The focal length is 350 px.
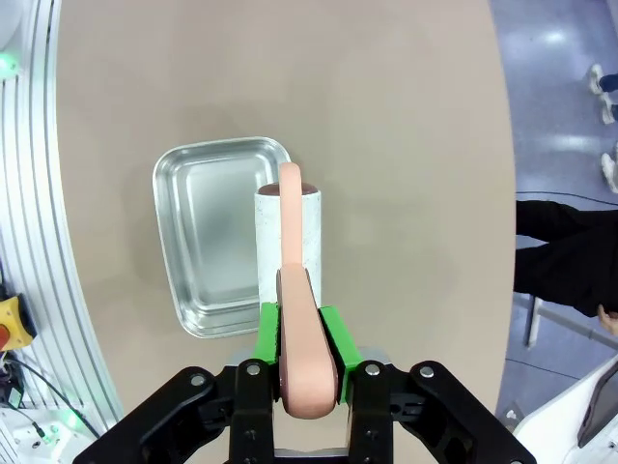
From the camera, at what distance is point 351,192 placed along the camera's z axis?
1.297 ft

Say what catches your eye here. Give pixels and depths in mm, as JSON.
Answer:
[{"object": "drum", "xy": [288, 243], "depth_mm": 180}, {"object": "salmon handle", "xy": [297, 320], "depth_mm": 132}]

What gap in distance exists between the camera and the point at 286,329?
12.7 centimetres

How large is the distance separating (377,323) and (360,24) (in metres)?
0.372

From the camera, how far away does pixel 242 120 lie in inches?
13.86

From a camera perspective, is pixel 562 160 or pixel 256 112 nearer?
pixel 256 112

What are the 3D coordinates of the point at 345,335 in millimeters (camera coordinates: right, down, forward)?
(13, 37, 127)

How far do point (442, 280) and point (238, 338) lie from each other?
0.274m

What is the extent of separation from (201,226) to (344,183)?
16.5 cm

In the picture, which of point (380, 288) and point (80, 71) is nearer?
point (80, 71)

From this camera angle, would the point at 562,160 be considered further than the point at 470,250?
Yes

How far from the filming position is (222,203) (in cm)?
36.0

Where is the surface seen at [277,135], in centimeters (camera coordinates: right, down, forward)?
(-3.5, -10.9, 36.4)

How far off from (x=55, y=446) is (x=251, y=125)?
64.0 centimetres

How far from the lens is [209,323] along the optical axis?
0.341 metres

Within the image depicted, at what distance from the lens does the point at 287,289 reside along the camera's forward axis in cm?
15.5

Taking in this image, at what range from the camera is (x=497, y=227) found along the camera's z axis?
1.512ft

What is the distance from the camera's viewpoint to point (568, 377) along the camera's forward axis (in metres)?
1.909
